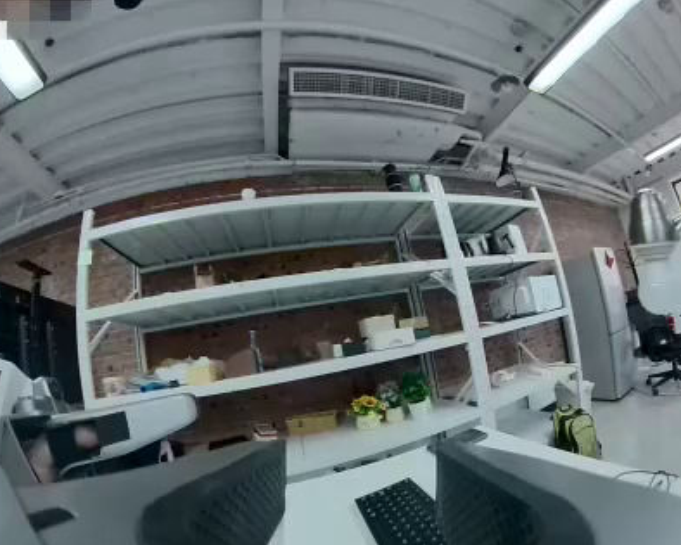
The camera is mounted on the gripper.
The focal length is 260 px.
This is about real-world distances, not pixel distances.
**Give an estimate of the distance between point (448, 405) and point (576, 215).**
They're about 141.9 inches apart.

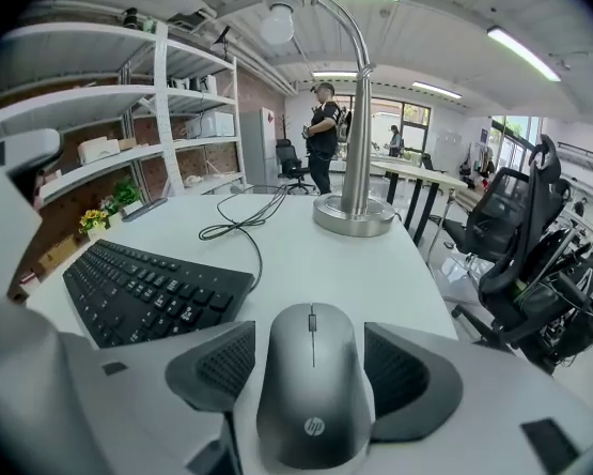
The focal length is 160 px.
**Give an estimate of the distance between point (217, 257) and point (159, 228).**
They're about 9.2 inches apart.

